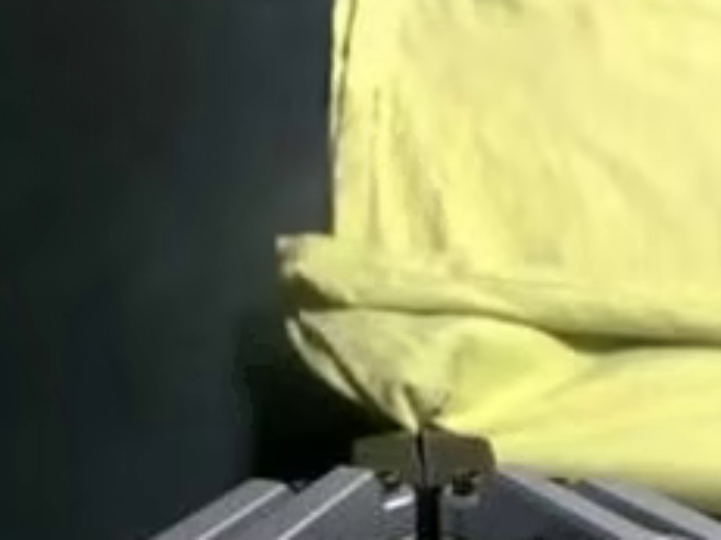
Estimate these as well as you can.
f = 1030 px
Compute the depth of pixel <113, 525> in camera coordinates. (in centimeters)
25
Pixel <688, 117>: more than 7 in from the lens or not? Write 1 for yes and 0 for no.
1
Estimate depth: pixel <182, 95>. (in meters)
0.39
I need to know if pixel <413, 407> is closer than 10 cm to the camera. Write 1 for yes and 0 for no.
0
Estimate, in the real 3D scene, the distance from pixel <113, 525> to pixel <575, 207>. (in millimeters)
181
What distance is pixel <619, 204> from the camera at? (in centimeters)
35
